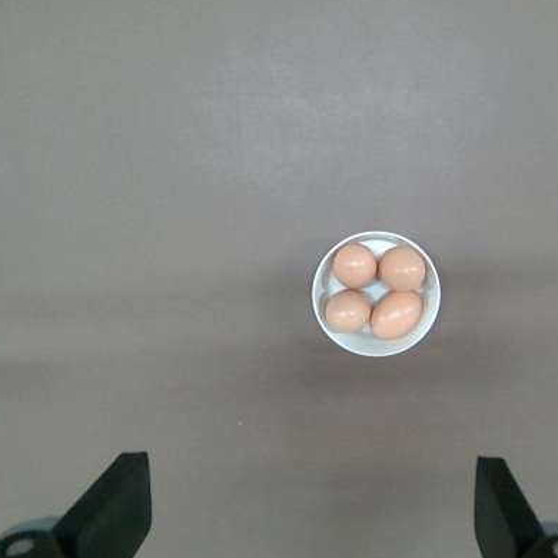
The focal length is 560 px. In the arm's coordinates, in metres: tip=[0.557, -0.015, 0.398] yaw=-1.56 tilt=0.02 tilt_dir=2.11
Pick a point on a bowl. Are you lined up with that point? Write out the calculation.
Bowl: at (365, 344)
Spot straight below the gripper: (345, 283)
Offset right in the image: about 0.017 m
Offset up in the image: about -0.061 m
Image right, in the arm's axes = (cos(yaw), sin(yaw)) = (cos(-1.56), sin(-1.56)) = (0.011, -1.000)
Image up, in the arm's axes = (-sin(yaw), cos(yaw)) = (1.000, 0.011)
Move = offset right * image right + offset up * image up = 0.017 * (0.011, -1.000) + (-0.061) * (1.000, 0.011) = (-0.061, -0.018) m
New position = tip + move = (0.557, -0.015) + (-0.061, -0.018) = (0.496, -0.033) m
Distance to move = sqrt((-0.061)^2 + (-0.018)^2) = 0.064 m
Lined up (within 0.02 m)? 0.064 >= 0.02, so no
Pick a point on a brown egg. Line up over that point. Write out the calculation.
Brown egg: at (397, 314)
Spot straight below the gripper: (345, 283)
Offset right in the image: about 0.047 m
Offset up in the image: about -0.029 m
Image right, in the arm's axes = (cos(yaw), sin(yaw)) = (cos(-1.56), sin(-1.56)) = (0.011, -1.000)
Image up, in the arm's axes = (-sin(yaw), cos(yaw)) = (1.000, 0.011)
Move = offset right * image right + offset up * image up = 0.047 * (0.011, -1.000) + (-0.029) * (1.000, 0.011) = (-0.028, -0.047) m
New position = tip + move = (0.557, -0.015) + (-0.028, -0.047) = (0.529, -0.062) m
Distance to move = sqrt((-0.028)^2 + (-0.047)^2) = 0.055 m
Lined up already (within 0.02 m)? 0.055 >= 0.02, so no
